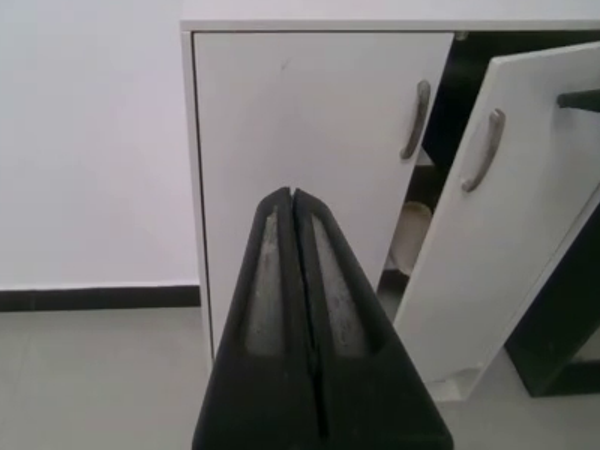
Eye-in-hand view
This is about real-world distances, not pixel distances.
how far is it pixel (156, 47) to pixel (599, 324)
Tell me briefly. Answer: Somewhere around 839 mm.
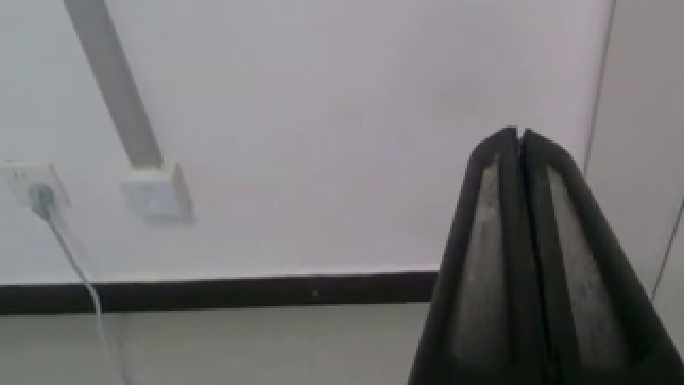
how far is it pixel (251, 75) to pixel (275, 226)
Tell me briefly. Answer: Somewhere around 266 mm.
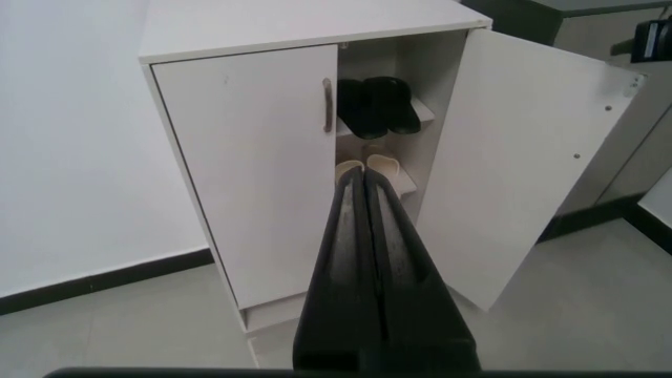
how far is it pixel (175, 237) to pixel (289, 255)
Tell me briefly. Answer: Somewhere around 439 mm.
